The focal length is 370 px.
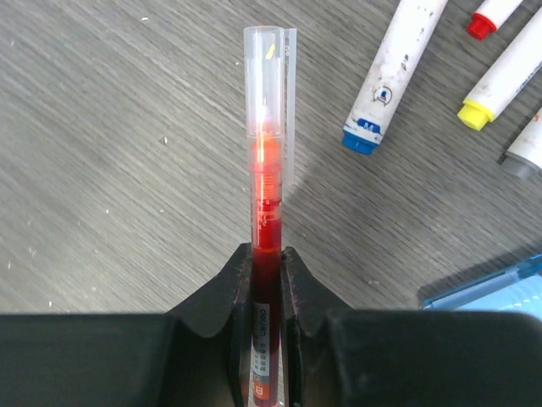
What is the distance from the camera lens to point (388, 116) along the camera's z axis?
0.136 meters

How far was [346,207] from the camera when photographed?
0.525ft

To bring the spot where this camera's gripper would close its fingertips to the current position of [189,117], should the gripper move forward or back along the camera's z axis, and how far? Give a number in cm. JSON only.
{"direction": "forward", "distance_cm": 2.0}

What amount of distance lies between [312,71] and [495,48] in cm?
6.7

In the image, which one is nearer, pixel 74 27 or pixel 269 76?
pixel 269 76

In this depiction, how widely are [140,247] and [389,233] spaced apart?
126 mm

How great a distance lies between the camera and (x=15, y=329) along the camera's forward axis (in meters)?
0.033

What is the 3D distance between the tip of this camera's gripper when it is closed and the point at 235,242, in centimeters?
3.2

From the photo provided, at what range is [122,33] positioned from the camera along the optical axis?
168 mm

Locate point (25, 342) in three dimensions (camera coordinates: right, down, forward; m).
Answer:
(-0.022, 0.012, 0.032)

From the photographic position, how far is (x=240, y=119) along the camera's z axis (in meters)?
0.163

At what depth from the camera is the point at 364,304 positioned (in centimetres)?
16.8

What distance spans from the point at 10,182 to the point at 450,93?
0.228 m

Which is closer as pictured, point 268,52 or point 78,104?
point 268,52

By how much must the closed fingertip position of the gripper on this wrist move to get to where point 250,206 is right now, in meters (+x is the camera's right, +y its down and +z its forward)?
(-0.007, -0.019, 0.023)

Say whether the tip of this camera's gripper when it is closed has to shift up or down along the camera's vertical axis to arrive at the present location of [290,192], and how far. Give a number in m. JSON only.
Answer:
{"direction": "up", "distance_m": 0.025}

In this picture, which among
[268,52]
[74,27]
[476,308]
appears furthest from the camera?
[74,27]

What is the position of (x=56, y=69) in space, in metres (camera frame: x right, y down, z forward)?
(-0.106, -0.066, 0.182)

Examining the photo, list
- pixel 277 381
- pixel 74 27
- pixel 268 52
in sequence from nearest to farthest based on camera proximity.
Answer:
pixel 268 52, pixel 277 381, pixel 74 27

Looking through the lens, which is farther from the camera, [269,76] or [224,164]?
[224,164]

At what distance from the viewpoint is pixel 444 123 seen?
0.143 m

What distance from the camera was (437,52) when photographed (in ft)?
0.452

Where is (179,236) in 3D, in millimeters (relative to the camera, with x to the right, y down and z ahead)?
(-46, 17, 186)

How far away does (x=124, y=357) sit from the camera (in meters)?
0.031

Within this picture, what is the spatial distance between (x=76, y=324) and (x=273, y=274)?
0.283 feet

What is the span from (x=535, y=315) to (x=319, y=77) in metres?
0.125

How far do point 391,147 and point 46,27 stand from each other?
0.173 meters
